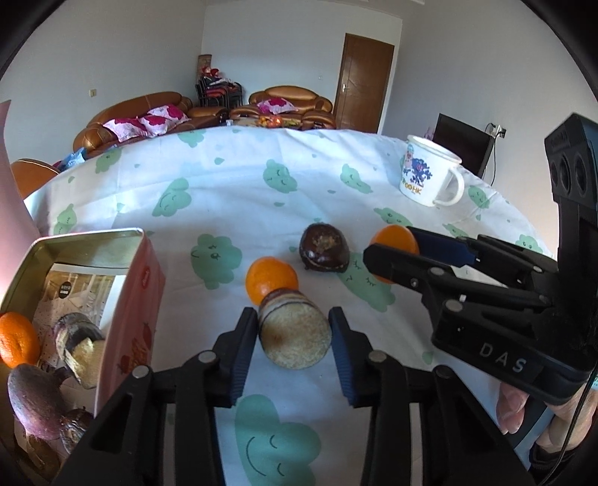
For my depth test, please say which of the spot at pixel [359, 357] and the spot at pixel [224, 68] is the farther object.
the spot at pixel [224, 68]
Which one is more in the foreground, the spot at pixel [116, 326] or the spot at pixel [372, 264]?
the spot at pixel [116, 326]
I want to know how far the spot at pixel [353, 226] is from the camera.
approx. 24.6 centimetres
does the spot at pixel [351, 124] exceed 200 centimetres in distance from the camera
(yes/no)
yes
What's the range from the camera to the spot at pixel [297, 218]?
approx. 24.6 centimetres
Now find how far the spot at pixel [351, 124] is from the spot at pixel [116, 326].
approx. 441.4 centimetres
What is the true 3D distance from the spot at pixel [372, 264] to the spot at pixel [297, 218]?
approx. 13.5 centimetres
